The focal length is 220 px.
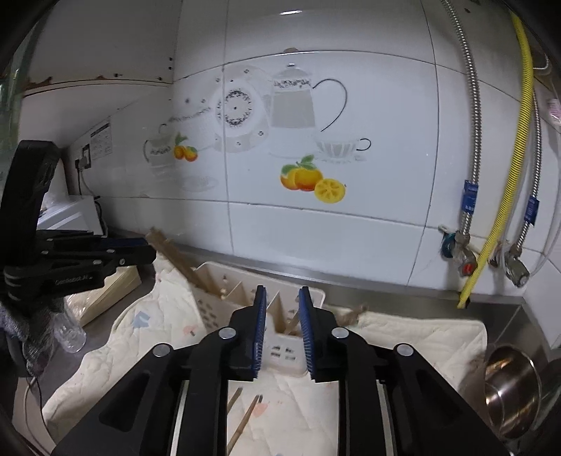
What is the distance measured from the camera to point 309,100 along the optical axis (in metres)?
0.259

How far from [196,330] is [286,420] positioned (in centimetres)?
24.1

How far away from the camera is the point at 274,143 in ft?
1.003

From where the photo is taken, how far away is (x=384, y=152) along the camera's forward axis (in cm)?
25.7

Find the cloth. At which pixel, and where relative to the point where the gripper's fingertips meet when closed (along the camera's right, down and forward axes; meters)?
[420,336], offset (0.254, 0.141, 0.171)

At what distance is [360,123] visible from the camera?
25.1 centimetres

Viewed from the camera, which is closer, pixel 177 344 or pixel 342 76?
pixel 342 76

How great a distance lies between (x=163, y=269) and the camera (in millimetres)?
459

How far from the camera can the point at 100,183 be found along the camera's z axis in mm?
519

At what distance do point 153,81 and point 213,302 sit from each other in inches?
15.76

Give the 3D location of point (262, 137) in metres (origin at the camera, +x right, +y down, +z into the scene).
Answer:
(-0.027, -0.156, 0.307)

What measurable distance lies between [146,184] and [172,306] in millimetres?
293

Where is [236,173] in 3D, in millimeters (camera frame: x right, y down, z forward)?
(-73, -109, 348)

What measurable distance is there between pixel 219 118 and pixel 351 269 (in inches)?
13.40

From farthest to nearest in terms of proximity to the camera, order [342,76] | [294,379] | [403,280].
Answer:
[403,280] → [294,379] → [342,76]

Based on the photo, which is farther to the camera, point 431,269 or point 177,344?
point 177,344

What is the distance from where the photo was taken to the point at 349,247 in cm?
33.5

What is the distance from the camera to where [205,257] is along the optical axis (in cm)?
41.8
